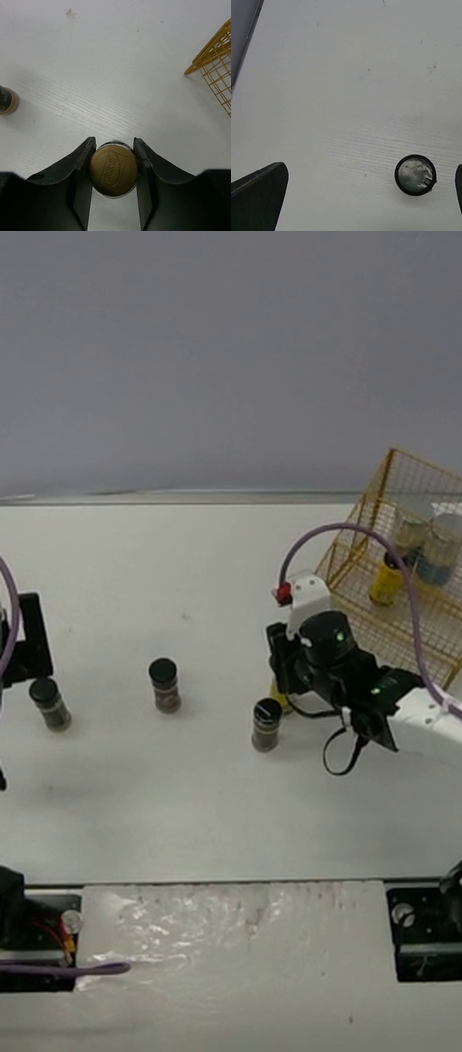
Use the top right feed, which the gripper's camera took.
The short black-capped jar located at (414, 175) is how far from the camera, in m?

About 0.274 meters from the camera.

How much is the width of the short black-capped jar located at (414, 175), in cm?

Roughly 4.0 centimeters.

